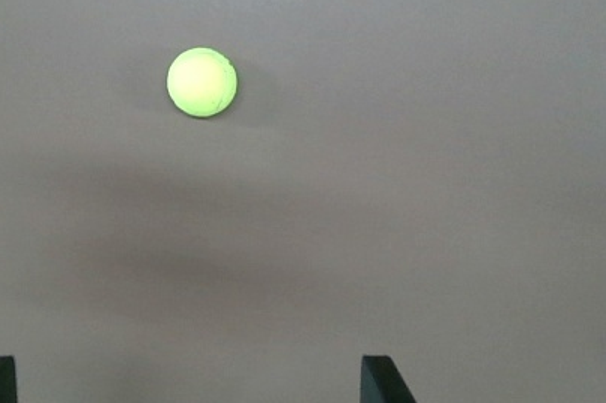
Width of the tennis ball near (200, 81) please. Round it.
7 cm.
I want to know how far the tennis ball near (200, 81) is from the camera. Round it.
55 cm.
